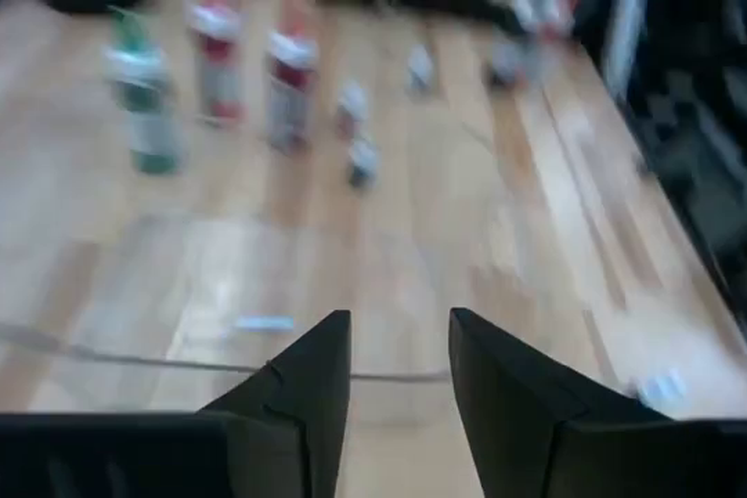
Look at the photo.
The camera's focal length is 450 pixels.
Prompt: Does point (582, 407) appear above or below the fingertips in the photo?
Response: Point (582, 407) appears below the fingertips in the photo.

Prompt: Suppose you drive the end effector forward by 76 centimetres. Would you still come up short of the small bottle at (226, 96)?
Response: No.

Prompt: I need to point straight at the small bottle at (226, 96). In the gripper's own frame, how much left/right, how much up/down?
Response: You'd move 133 millimetres left and 52 millimetres up.

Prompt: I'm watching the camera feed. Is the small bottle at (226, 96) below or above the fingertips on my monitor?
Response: The small bottle at (226, 96) appears above the fingertips in the shot.

